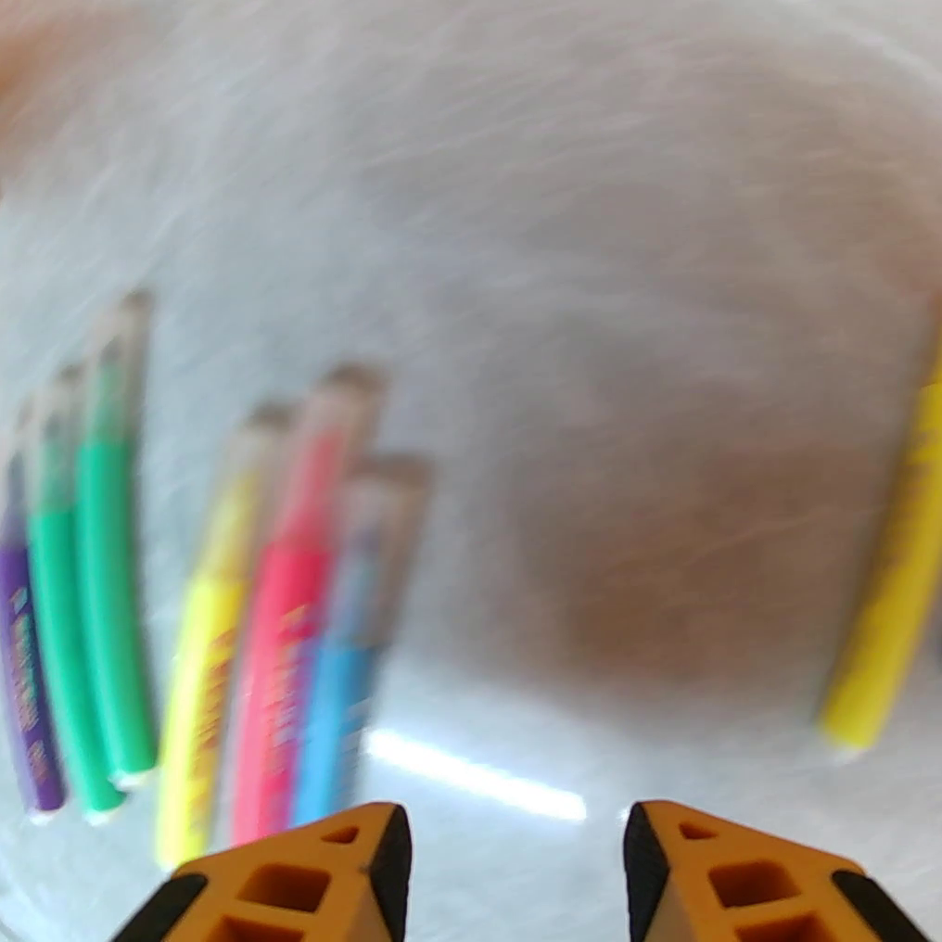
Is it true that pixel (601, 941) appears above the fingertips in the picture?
No.
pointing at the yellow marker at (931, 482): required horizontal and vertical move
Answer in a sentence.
The lateral and vertical move bringing the gripper in line with the yellow marker at (931, 482) is 4.1 in right and 1.2 in up.
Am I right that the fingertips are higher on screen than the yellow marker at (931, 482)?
No.
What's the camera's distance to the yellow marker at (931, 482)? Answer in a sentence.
The distance between the lens and the yellow marker at (931, 482) is 4.9 in.
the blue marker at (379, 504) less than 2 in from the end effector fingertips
no
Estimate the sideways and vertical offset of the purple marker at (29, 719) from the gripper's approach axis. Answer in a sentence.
To center the purple marker at (29, 719) on the tool axis, the gripper moves 6.1 in left and 1.7 in down.
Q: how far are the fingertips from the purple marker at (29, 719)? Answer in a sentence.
Right now, the purple marker at (29, 719) is 6.5 in from the gripper tips.
